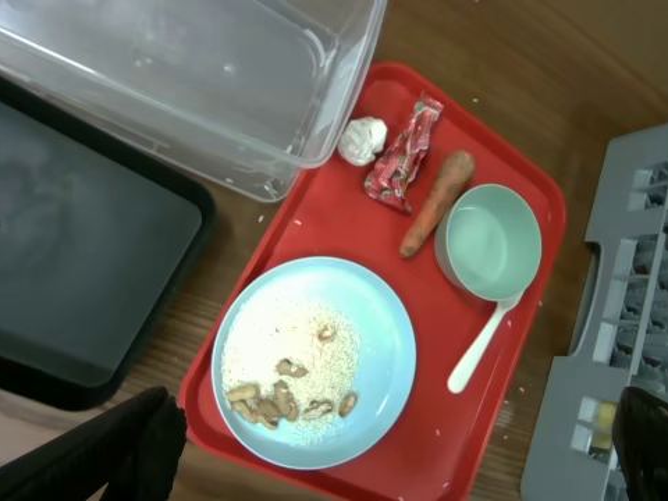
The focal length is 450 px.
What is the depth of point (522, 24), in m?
0.57
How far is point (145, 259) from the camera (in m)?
0.37
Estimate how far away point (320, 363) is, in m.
0.41
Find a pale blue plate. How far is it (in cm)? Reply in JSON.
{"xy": [319, 279], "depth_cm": 41.5}
